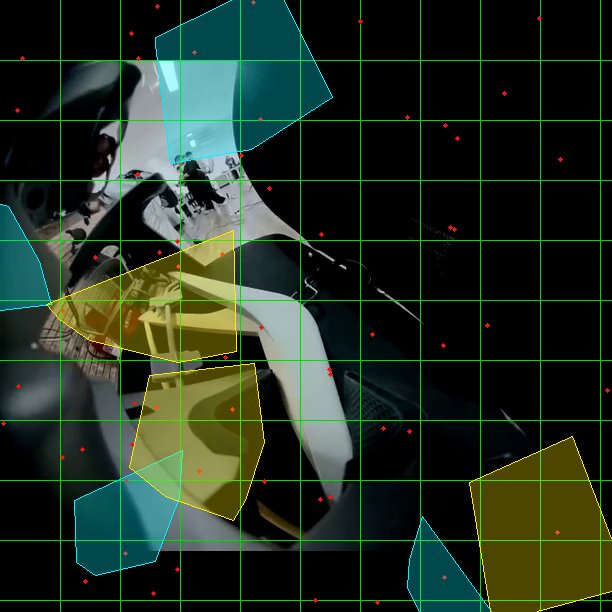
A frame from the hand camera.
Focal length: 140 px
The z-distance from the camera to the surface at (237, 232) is 4.7 ft.
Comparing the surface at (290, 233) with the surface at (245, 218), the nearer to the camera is the surface at (290, 233).
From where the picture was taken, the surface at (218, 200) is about 8.5 ft away.
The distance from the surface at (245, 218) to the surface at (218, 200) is 6.5 ft.
